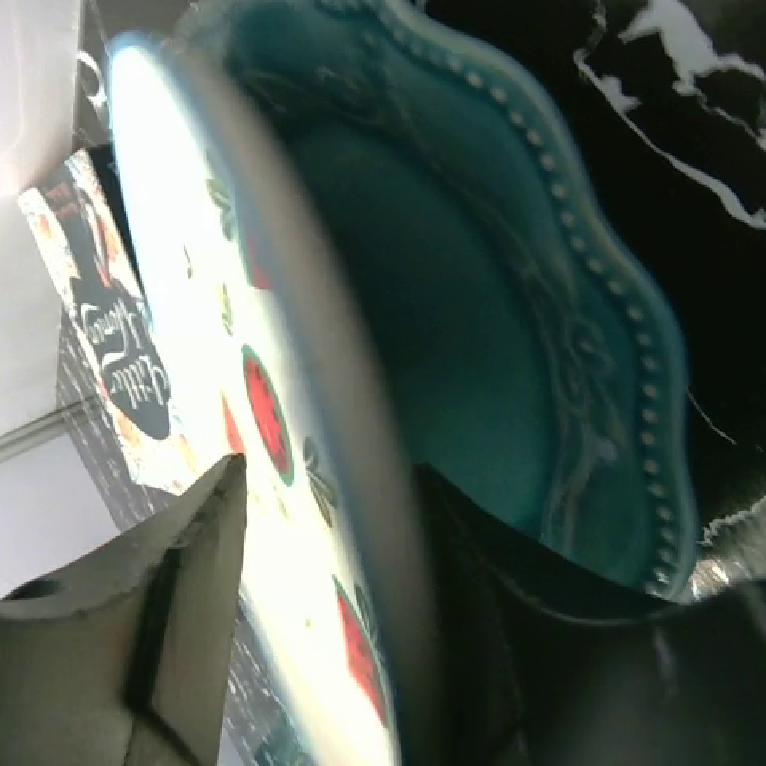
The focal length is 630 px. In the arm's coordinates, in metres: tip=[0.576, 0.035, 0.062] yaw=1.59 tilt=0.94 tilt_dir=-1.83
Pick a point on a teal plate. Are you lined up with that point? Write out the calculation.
Teal plate: pixel (417, 203)
Going straight down, the gripper lands at: (464, 395)
Gap right in the picture ≈ -0.008 m
Gap up in the picture ≈ 0.056 m
Picture right, in the arm's axes = (cos(yaw), sin(yaw)) = (cos(1.59), sin(1.59)) = (-0.019, 1.000)
Picture up, in the arm's axes = (-sin(yaw), cos(yaw)) = (-1.000, -0.019)
Move = gap right * picture right + gap up * picture up = -0.008 * (-0.019, 1.000) + 0.056 * (-1.000, -0.019) = (-0.056, -0.009) m
New position = tip + move = (0.576, 0.035) + (-0.056, -0.009) = (0.520, 0.026) m
Length of the move = sqrt((-0.056)^2 + (-0.009)^2) = 0.057 m
Lined up (within 0.02 m)? 0.057 >= 0.02, so no
